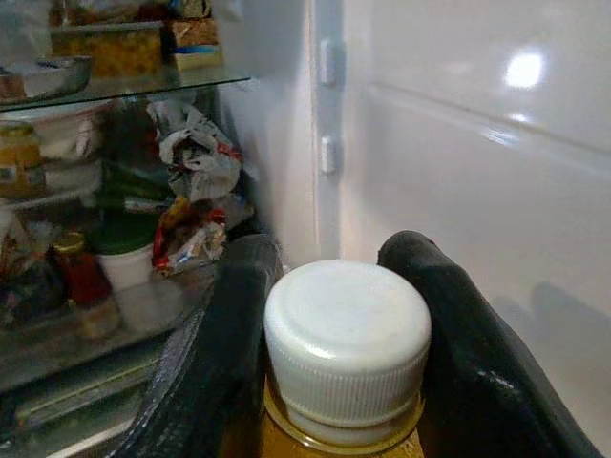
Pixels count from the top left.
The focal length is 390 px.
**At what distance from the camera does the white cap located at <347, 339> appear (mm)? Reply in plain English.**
The camera sees the white cap located at <347, 339> at a depth of 60 mm.

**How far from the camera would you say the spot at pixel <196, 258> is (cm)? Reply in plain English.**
Relative to the camera, the spot at pixel <196, 258> sits at a depth of 54.7 cm.

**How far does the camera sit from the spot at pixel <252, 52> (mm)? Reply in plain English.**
From where the picture was taken, the spot at pixel <252, 52> is about 456 mm away.

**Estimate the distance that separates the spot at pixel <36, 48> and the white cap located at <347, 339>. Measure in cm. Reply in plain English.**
The straight-line distance between the spot at pixel <36, 48> and the white cap located at <347, 339> is 49.4 cm.

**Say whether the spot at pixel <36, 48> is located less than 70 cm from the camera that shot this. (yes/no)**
Yes

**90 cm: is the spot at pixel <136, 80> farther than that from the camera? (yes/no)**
No

